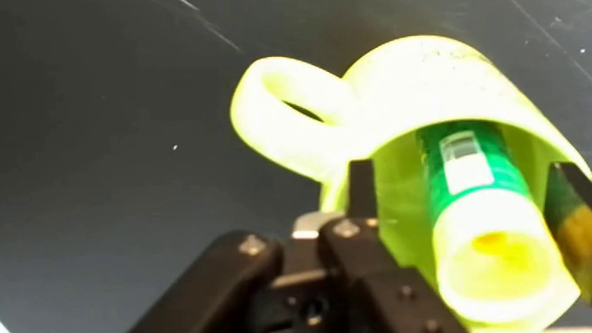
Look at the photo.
What's the distance from my viewpoint to pixel column 344, row 237 (inches)?
=> It's 4.9 inches away.
Which has the lower depth value, pixel column 183, row 133 or the glue stick at column 484, row 216?
=> The glue stick at column 484, row 216 sits closer.
I'd like the distance from the camera to pixel column 257, row 28. In inches, please.
=> That's 9.9 inches.
checking depth order, pixel column 481, row 79 or pixel column 365, row 221 nearer the camera?
=> Pixel column 365, row 221 is nearer.
please estimate depth for pixel column 457, row 3
In inches, please.
=> The depth is 9.5 inches.
